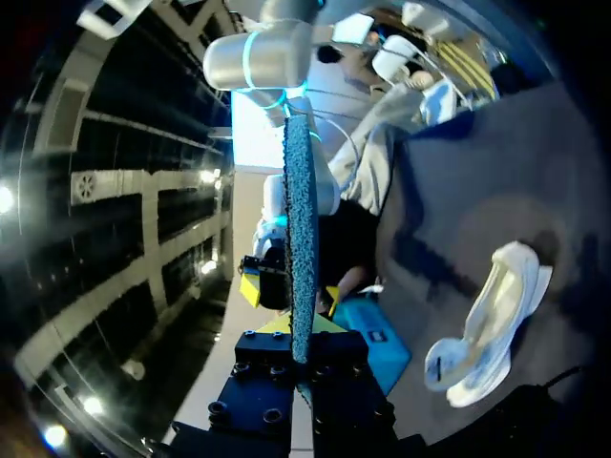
Query: Check which of the point at (459, 277) and the point at (338, 146) is farther from the camera.
Result: point at (338, 146)
Query: Camera-to-point at (403, 227) range (centimetres)?
Result: 60.8
Query: How far from the point at (420, 361) is the point at (140, 145) (centimetres)?
Result: 480.9
Query: At what distance from the camera does the point at (184, 197) appear (centimetres)?
Result: 463.5
Query: Tell me how far it is between the point at (437, 161) and the point at (403, 227). (in centimetres)
Result: 24.9
Query: Say whether the point at (420, 361) is located less than 15 centimetres from the camera that shot this. Return a boolean.
Result: false
